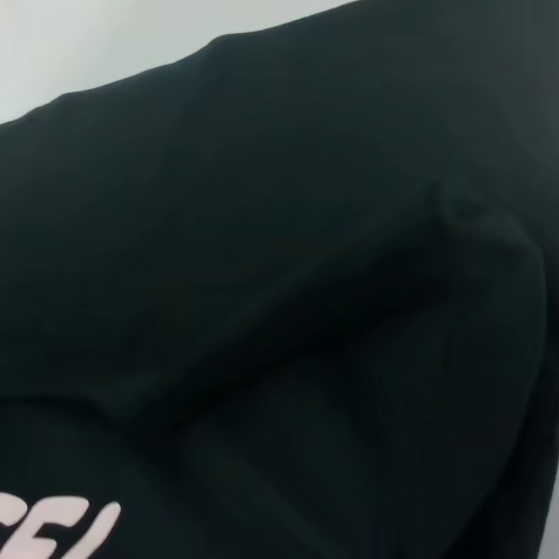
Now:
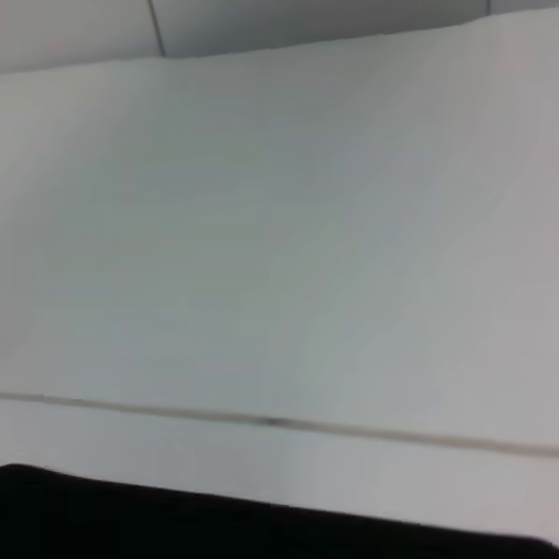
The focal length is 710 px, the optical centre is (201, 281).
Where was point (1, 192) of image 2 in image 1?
[86, 36]
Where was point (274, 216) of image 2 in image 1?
out of view
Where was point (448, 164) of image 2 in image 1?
out of view
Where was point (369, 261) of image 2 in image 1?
out of view
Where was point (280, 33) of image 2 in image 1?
out of view
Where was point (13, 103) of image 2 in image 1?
out of view
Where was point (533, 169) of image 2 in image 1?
out of view
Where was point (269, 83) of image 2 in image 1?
out of view
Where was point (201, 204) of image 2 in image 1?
out of view
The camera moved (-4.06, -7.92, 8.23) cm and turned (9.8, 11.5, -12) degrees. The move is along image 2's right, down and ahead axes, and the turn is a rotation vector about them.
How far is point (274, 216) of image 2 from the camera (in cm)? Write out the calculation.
In image 1: out of view, so can't triangulate
Estimated depth ~ 52.5 cm
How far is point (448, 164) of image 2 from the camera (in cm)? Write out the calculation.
In image 1: out of view, so can't triangulate
Estimated depth ~ 53.0 cm
